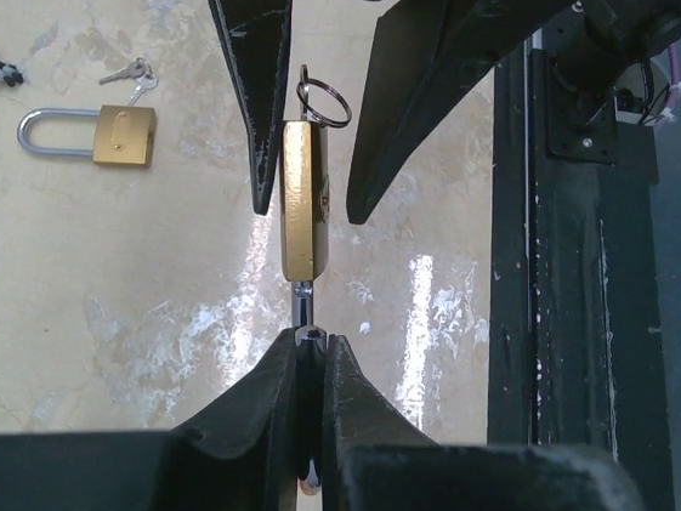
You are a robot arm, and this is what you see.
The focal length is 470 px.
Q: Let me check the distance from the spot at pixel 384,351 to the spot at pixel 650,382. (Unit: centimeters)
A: 22.8
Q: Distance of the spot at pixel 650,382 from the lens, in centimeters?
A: 39.4
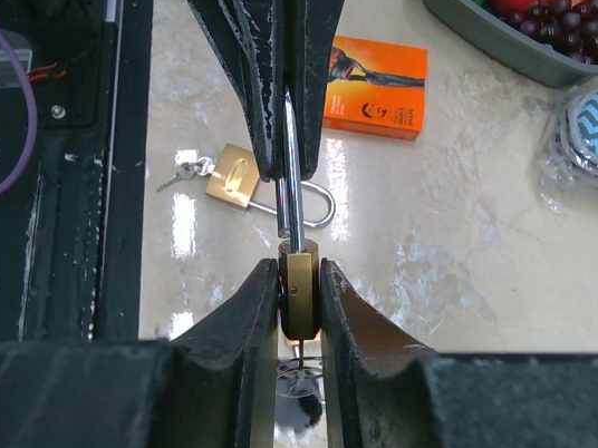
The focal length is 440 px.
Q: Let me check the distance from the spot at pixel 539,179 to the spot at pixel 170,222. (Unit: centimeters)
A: 37.6
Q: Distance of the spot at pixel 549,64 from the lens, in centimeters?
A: 43.8
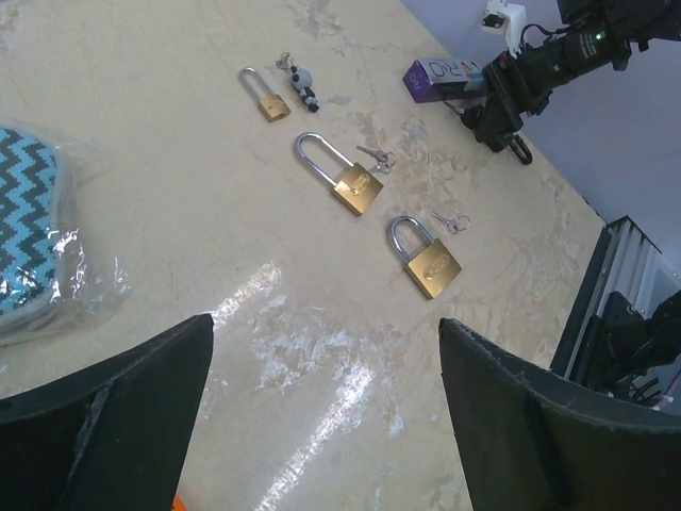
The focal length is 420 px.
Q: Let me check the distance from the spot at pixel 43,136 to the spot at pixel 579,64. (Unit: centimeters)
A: 59.5
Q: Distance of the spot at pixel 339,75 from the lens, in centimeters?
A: 56.9
